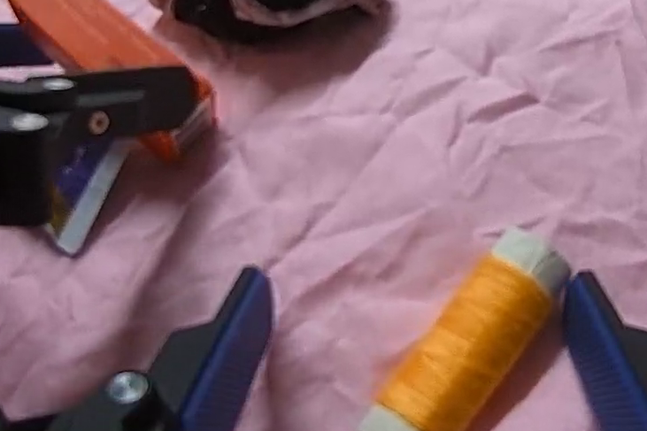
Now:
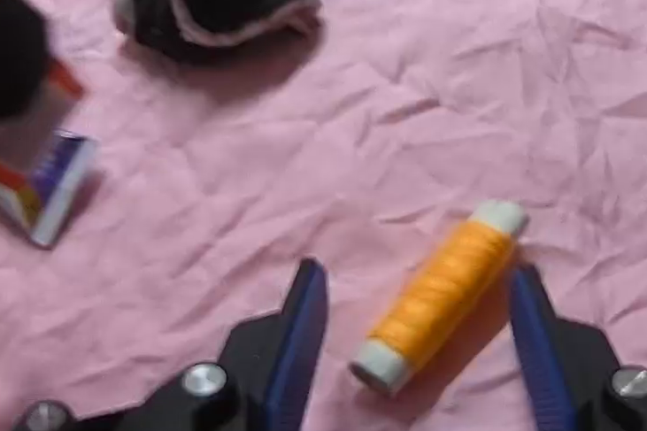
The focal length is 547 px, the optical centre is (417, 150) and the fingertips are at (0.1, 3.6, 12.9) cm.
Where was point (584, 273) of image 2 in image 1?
out of view
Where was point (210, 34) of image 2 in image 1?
[268, 12]
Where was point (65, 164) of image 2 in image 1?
[96, 159]
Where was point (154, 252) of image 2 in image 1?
[207, 266]
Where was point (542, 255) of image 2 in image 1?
out of view
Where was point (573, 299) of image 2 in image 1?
out of view
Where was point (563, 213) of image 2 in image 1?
out of view
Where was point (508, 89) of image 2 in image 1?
[610, 87]
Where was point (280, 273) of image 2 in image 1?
[363, 295]
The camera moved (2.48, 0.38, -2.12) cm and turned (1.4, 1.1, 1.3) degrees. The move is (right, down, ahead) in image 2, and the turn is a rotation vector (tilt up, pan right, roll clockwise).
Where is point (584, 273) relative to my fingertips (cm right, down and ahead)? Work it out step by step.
Match in image 1: out of view, so can't triangulate
Depth by eye ≈ 13.7 cm
Right of the camera ≈ 4.4 cm
Down from the camera ≈ 3.2 cm
From the fingertips = (right, down, depth) − fingertips = (4.4, 3.2, 13.7) − (0.1, 3.6, 12.9) = (4.3, -0.4, 0.8) cm
Between the fingers? maybe
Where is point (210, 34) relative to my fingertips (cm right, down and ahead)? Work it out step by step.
Match in image 1: (268, 12)
Lens distortion: too large to triangulate
Depth by eye ≈ 19.2 cm
Right of the camera ≈ -7.8 cm
Down from the camera ≈ -4.4 cm
From the fingertips = (right, down, depth) − fingertips = (-7.8, -4.4, 19.2) − (0.1, 3.6, 12.9) = (-7.9, -8.0, 6.3) cm
Between the fingers? no
